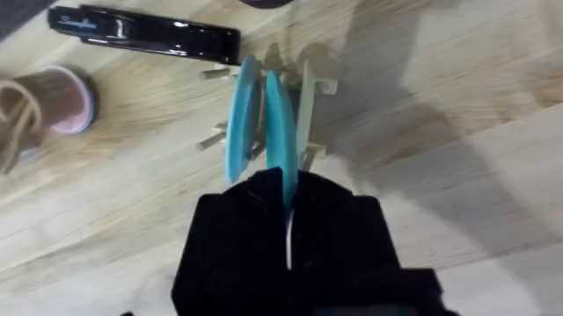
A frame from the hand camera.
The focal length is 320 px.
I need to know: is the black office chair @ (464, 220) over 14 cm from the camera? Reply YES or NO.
I can't find the black office chair in this picture.
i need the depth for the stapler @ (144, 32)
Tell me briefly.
About 31 cm.
